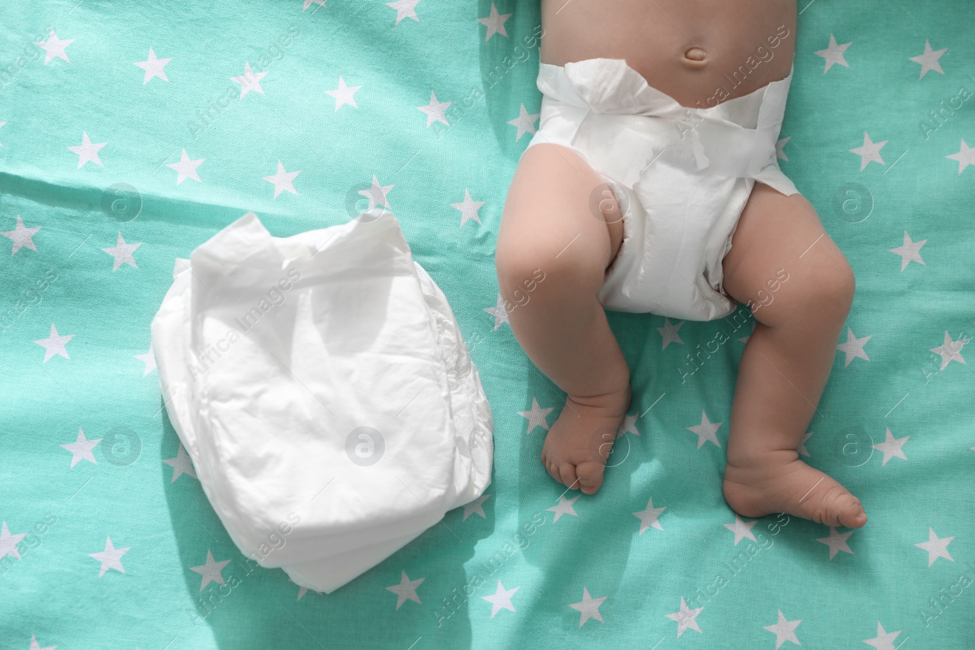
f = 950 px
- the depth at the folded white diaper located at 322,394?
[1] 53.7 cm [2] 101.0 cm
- 1
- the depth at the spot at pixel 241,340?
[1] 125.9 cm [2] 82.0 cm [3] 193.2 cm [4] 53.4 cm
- 4
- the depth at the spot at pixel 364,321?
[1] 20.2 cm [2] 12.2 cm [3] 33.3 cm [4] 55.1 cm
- 4
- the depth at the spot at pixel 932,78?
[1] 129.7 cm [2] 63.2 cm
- 2
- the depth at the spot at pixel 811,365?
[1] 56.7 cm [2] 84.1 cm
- 1
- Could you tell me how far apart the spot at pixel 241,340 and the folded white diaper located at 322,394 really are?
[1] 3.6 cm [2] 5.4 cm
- 2
